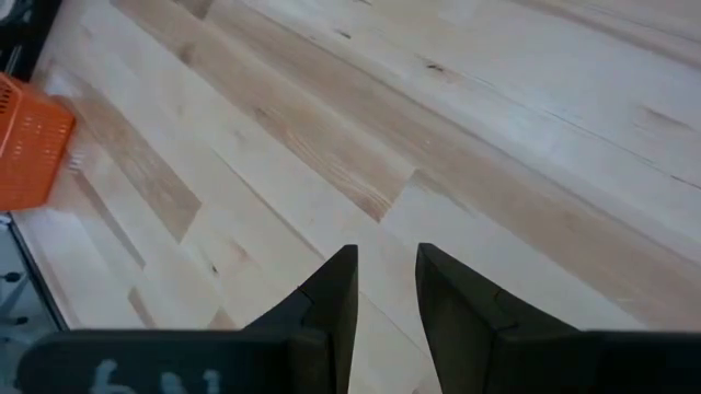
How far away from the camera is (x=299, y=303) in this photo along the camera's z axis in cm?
6.9

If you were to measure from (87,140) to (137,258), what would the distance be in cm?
18.0

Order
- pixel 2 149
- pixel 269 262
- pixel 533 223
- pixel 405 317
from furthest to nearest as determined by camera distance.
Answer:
pixel 2 149
pixel 269 262
pixel 405 317
pixel 533 223

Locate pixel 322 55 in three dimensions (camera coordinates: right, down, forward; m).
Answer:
(-0.024, -0.111, 0.272)

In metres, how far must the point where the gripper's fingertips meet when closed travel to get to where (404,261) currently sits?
0.120

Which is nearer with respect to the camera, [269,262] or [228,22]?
[269,262]

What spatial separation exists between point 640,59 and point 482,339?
193mm

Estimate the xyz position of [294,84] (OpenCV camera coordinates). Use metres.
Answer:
(-0.047, -0.092, 0.283)

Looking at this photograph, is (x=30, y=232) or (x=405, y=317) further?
(x=30, y=232)

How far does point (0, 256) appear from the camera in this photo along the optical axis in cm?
50.1

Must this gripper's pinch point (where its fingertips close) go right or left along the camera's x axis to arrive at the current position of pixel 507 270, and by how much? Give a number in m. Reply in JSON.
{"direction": "right", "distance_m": 0.074}

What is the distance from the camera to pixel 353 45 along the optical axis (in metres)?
0.260

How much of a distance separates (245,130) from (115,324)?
24.7cm

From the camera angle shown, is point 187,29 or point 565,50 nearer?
point 565,50

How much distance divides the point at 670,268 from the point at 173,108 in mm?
395

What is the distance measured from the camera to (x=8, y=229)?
501mm

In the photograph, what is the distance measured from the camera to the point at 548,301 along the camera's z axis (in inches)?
7.35

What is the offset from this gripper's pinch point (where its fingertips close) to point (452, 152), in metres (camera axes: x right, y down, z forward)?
(0.050, -0.048, 0.109)

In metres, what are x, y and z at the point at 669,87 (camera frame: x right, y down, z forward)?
(0.153, -0.055, 0.172)

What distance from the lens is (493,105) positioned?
0.689 ft

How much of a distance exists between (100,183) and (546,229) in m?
0.445

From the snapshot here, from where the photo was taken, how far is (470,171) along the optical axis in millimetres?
212

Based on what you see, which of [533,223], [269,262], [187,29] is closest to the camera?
[533,223]

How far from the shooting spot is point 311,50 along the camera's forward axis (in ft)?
0.911

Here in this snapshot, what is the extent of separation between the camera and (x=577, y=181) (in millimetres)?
186

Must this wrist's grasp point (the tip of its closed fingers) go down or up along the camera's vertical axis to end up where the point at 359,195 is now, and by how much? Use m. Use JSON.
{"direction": "up", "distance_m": 0.022}

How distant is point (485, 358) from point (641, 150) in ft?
0.562
